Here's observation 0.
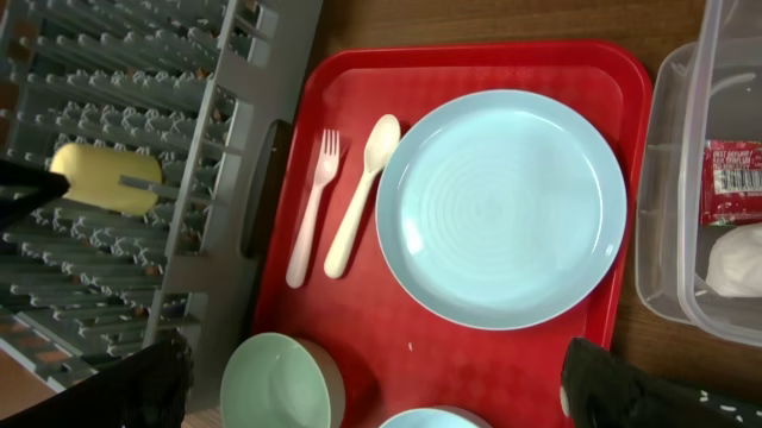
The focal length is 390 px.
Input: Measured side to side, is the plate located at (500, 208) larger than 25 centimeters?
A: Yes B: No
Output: B
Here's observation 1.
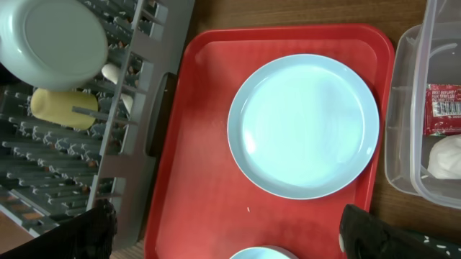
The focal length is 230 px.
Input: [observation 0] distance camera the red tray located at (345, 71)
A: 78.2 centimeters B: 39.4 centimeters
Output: B
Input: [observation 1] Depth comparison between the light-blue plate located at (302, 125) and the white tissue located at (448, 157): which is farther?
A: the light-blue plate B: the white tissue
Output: A
